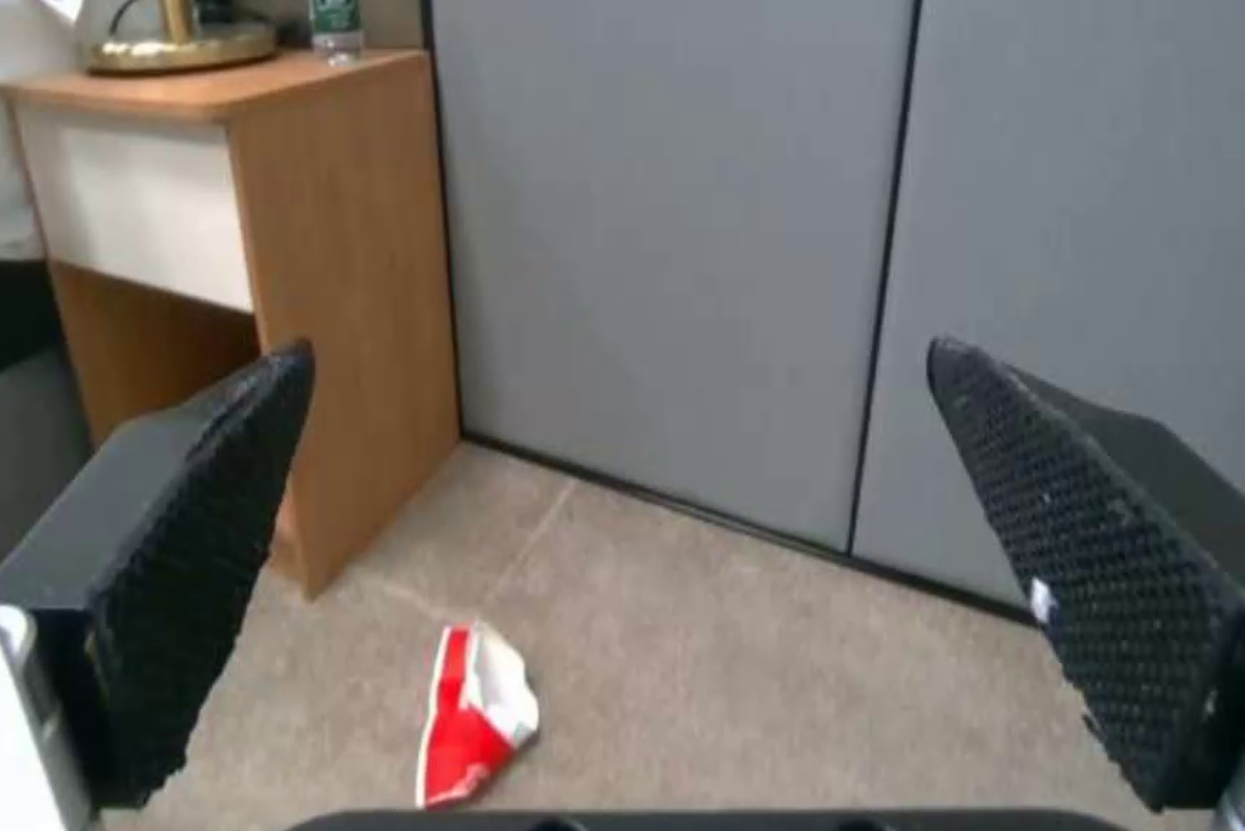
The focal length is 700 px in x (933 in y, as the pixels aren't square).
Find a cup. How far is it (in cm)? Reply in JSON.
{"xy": [478, 711], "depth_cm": 65.8}
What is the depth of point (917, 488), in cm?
73.1
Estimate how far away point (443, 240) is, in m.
0.93
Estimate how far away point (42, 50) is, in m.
0.83
